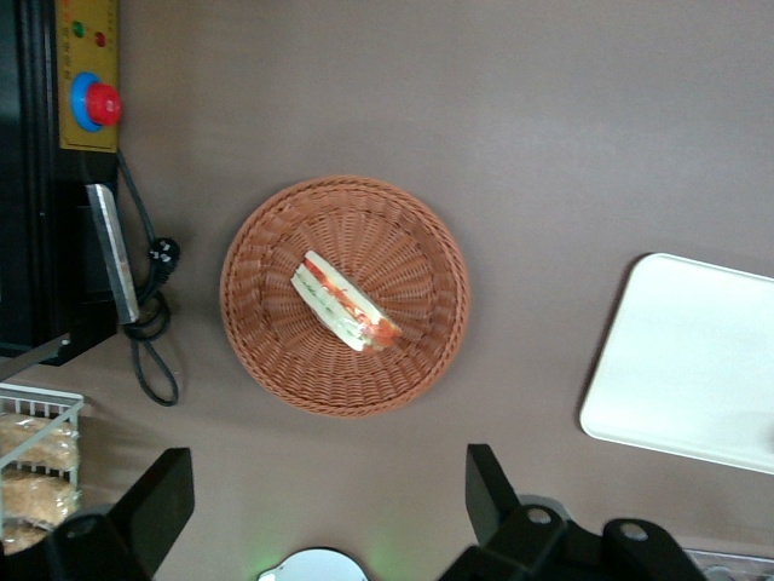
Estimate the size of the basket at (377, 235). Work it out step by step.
Actual size ≈ 29.1 cm
Edge pixels: (233, 240), (455, 351)
Size in pixels = √((455 - 233)² + (351 - 240)²) = 248 px
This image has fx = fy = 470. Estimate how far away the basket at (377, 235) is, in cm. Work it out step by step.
Distance from the camera = focal length × actual size / size in pixels = 470 × 29.1 / 248 = 55.1 cm
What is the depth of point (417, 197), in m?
0.577
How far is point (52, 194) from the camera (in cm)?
47.0
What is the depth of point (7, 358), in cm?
49.6
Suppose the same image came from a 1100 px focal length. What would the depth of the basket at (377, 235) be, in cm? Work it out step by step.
Distance from the camera = focal length × actual size / size in pixels = 1100 × 29.1 / 248 = 129.1 cm
